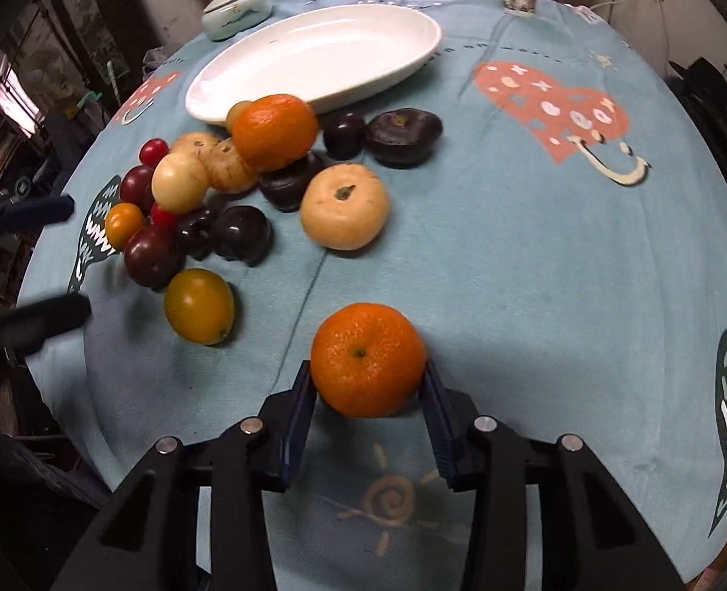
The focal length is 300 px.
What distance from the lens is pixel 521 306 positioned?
0.430ft

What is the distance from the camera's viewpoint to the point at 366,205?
0.442 feet

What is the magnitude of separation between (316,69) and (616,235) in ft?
0.934

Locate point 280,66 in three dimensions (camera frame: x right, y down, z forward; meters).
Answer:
(-0.090, -0.244, 0.241)

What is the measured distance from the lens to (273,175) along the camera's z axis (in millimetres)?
156

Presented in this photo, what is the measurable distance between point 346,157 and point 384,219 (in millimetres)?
67

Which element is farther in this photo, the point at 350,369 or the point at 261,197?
the point at 261,197

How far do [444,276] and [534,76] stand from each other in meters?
0.231

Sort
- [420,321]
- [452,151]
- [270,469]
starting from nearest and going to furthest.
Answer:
[270,469], [420,321], [452,151]

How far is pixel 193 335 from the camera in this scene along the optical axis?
130 millimetres

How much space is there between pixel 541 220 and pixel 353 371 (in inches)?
5.25

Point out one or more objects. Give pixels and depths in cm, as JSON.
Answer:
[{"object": "round orange mandarin", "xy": [367, 367], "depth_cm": 9.8}, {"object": "white oval ceramic plate", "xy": [320, 57], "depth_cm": 23.4}, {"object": "tablecloth", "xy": [544, 267], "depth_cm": 13.6}]

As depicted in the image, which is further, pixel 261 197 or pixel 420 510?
pixel 261 197

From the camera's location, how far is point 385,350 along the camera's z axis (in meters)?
0.101

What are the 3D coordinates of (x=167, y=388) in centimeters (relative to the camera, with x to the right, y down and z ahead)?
(-11.3, 5.4, 14.1)

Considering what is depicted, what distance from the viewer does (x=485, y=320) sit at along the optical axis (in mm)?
132

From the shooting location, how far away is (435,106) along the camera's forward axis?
7.33 inches

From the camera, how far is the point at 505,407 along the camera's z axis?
0.116 metres
